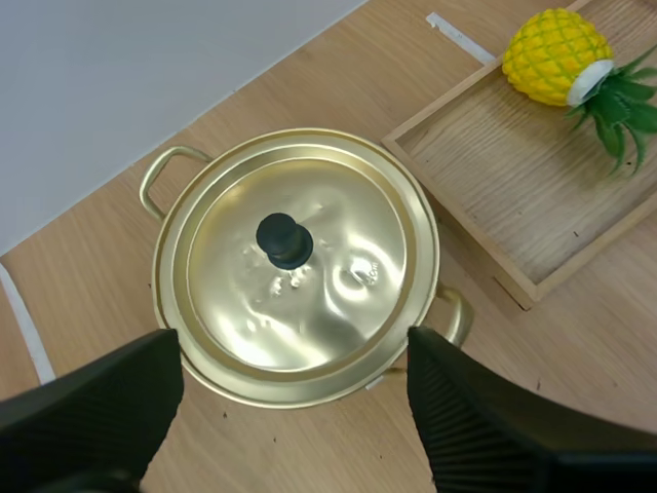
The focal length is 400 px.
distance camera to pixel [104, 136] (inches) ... 13.0
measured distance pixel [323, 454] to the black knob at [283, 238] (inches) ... 6.0
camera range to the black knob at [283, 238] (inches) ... 8.1
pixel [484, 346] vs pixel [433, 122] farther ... pixel [433, 122]
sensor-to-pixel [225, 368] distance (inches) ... 8.5
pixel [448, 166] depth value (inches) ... 12.1
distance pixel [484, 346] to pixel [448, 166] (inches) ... 5.3
